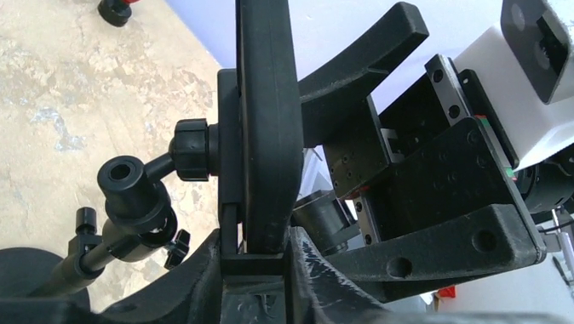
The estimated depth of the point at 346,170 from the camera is 0.217 m.
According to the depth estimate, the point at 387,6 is 0.618 m from the camera.
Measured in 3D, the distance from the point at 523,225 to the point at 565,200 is 0.118 m.
